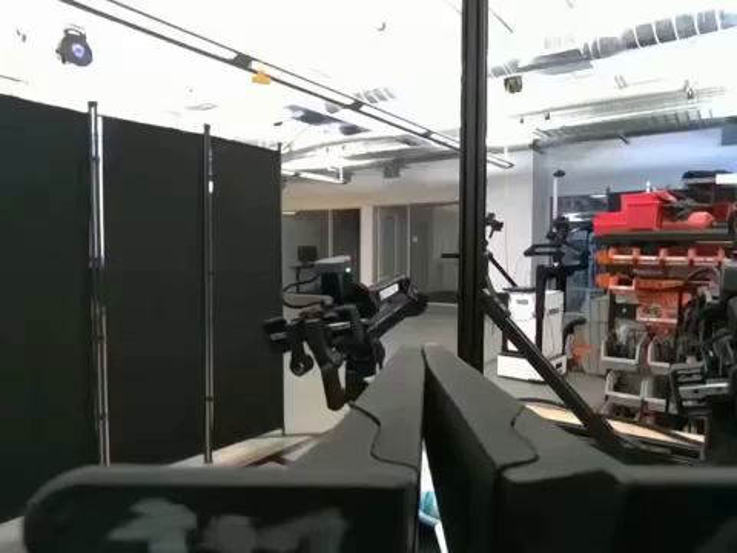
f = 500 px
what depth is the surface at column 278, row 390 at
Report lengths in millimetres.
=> Roughly 3050 mm
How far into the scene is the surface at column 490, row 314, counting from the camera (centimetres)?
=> Roughly 80.8 cm
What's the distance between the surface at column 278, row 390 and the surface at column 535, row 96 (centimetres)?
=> Roughly 356.2 cm
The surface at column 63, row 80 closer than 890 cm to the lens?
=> Yes
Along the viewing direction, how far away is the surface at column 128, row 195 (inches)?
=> Roughly 85.2 in
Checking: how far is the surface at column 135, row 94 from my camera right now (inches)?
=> Roughly 165.6 in
